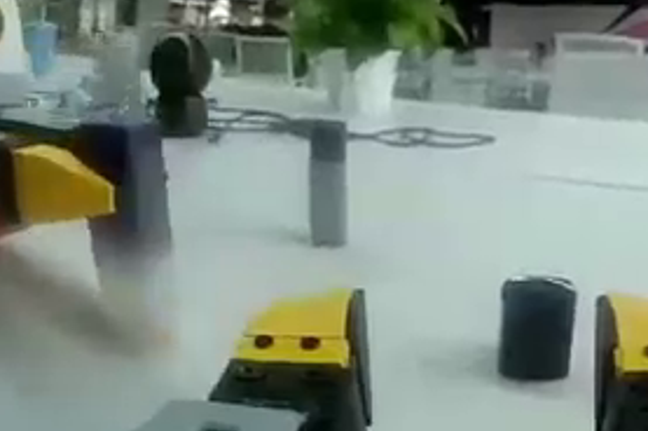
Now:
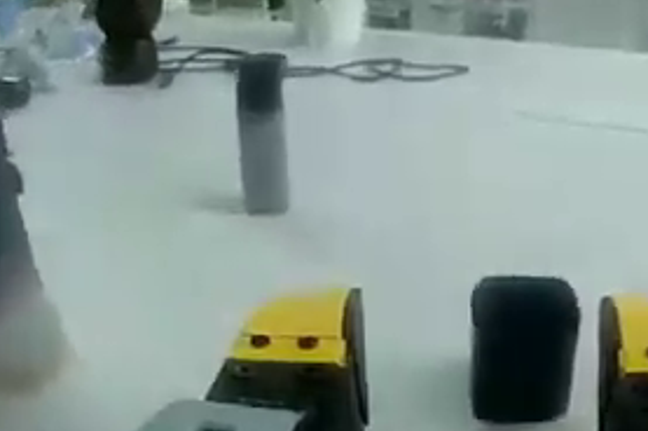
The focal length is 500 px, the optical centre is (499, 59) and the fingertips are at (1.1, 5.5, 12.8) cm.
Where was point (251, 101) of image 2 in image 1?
[318, 153]
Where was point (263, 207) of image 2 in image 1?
[328, 240]
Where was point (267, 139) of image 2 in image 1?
[332, 184]
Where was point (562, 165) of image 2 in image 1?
[579, 216]
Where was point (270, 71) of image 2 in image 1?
[338, 131]
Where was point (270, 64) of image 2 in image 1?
[338, 125]
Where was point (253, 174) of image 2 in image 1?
[320, 213]
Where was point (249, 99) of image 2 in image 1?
[317, 151]
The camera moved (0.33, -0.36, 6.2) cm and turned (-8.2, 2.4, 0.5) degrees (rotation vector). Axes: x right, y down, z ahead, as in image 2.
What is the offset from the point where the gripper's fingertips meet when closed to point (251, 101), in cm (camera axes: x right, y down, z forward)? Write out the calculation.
In image 1: (318, 153)
Lens distortion: too large to triangulate
Estimated depth ≈ 22.8 cm
Right of the camera ≈ -12.5 cm
Down from the camera ≈ 2.1 cm
From the fingertips = (right, down, depth) - fingertips = (-12.5, 2.1, 22.8) - (1.1, 5.5, 12.8) = (-13.6, -3.4, 10.0) cm
If I closed now, would that point be between the fingertips? no
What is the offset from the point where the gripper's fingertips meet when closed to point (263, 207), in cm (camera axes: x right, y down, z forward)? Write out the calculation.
In image 1: (328, 240)
Lens distortion: too large to triangulate
Estimated depth ≈ 23.3 cm
Right of the camera ≈ -12.4 cm
Down from the camera ≈ 7.8 cm
From the fingertips = (right, down, depth) - fingertips = (-12.4, 7.8, 23.3) - (1.1, 5.5, 12.8) = (-13.5, 2.3, 10.5) cm
If I closed now, would that point be between the fingertips? no
